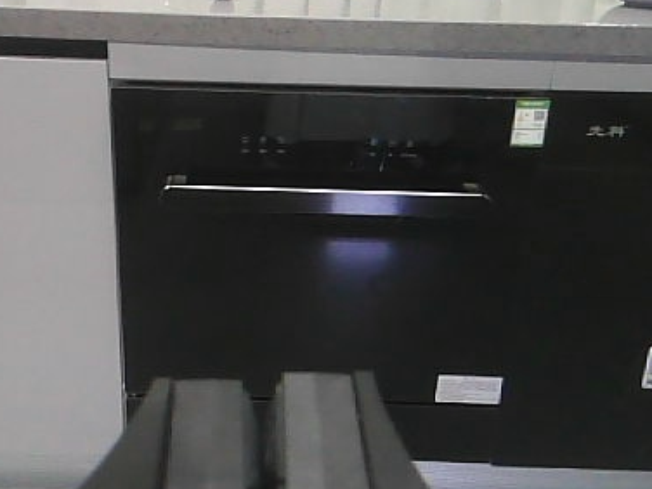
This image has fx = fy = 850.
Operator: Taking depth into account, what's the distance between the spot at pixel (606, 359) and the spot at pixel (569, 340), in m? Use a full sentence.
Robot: The 3D distance between the spot at pixel (606, 359) and the spot at pixel (569, 340) comes to 0.07 m.
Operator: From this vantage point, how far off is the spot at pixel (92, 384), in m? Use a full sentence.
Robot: The spot at pixel (92, 384) sits 1.31 m from the camera.
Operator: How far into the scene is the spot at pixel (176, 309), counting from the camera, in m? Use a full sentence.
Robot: The depth of the spot at pixel (176, 309) is 1.25 m.
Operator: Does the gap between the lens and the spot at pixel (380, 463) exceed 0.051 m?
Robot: yes
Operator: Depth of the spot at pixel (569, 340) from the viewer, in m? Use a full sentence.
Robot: The camera is separated from the spot at pixel (569, 340) by 1.32 m.
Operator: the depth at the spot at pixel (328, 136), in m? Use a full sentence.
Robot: The camera sees the spot at pixel (328, 136) at a depth of 1.15 m.
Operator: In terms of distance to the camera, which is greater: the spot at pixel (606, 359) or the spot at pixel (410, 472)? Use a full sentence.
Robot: As for the spot at pixel (606, 359) and the spot at pixel (410, 472), the farther away is the spot at pixel (606, 359).
